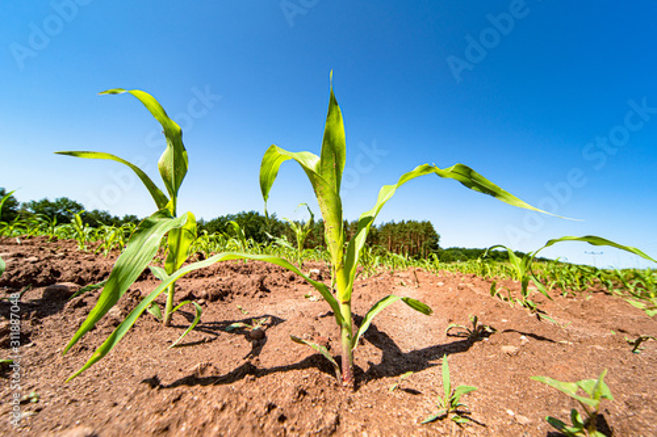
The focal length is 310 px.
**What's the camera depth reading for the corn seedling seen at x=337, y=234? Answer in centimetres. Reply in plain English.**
Its depth is about 29.2 cm.

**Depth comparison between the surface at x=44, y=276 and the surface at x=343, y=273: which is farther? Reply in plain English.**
My answer is the surface at x=44, y=276.

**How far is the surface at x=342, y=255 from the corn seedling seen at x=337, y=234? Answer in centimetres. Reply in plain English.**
Best guess: 2.1 cm.

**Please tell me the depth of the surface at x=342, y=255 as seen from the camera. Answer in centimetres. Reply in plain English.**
28.6 cm from the camera.

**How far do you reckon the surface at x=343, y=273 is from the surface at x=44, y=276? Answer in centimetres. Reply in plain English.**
Roughly 40.3 cm in a straight line.

